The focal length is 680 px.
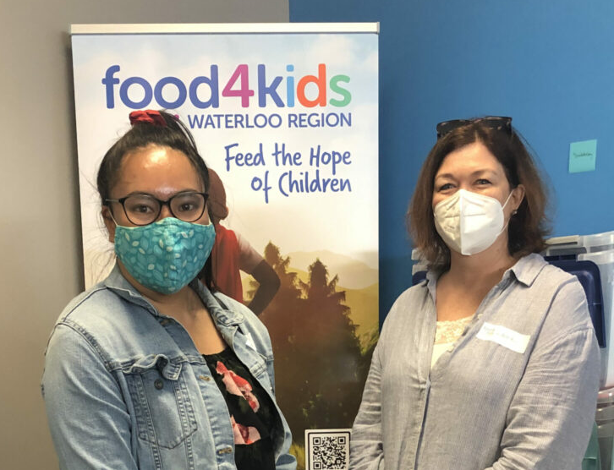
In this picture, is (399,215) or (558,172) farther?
(399,215)

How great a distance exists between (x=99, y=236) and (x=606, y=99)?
5.84 feet

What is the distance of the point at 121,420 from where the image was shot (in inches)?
45.1

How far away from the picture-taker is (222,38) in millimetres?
2516

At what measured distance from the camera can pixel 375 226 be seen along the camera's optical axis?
2.57 m

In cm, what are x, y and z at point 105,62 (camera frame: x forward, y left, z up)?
(246, 73, 63)

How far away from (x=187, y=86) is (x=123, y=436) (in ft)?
5.36

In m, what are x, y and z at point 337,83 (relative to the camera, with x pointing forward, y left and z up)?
(2.55, -0.11, 0.56)

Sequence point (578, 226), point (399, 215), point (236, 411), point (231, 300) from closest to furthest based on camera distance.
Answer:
point (236, 411) < point (231, 300) < point (578, 226) < point (399, 215)

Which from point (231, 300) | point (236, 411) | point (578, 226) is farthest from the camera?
point (578, 226)

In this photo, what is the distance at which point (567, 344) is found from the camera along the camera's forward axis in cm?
149

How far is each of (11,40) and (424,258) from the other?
5.51 feet

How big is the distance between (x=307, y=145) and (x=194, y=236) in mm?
1312

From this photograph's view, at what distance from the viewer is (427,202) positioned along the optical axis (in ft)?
5.94

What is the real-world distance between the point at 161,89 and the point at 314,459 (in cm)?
147

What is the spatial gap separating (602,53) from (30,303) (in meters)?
2.15

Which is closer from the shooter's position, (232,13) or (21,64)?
(21,64)

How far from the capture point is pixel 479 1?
2614 millimetres

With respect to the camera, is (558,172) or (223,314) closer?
(223,314)

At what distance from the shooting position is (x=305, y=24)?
2.50 metres

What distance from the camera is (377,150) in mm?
2567

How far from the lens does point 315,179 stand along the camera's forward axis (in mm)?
2548

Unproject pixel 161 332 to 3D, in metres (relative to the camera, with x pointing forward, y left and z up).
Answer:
(1.26, 0.27, -0.18)
